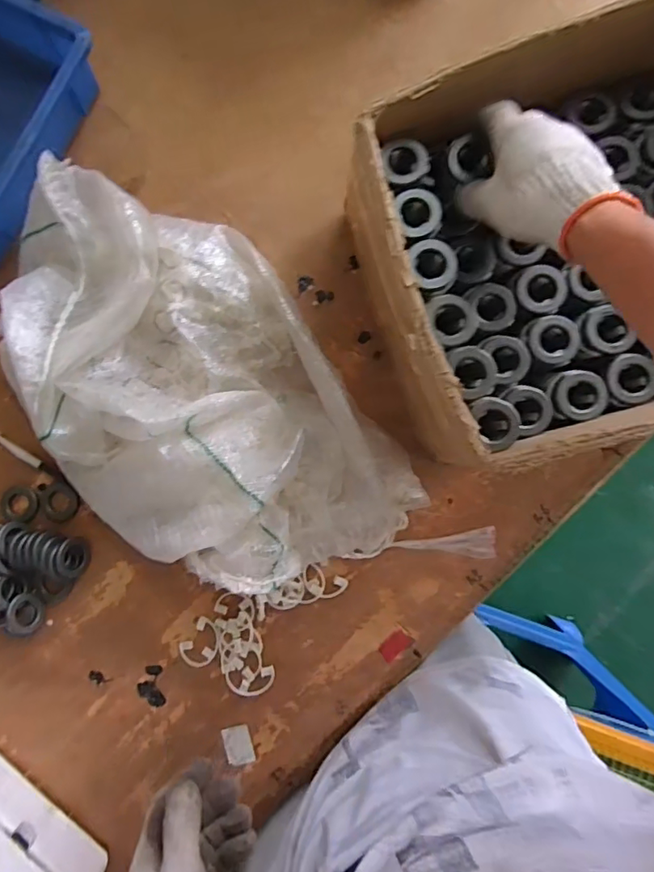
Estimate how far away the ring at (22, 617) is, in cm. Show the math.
Edges: (24, 592), (24, 637)
Real size ≈ 5.1 cm
Apparent size = 637 - 592 = 45 px
Focal length ≈ 520 px
Distance from the camera = focal length × real size / apparent size = 520 × 5.1 / 45 = 58.9 cm
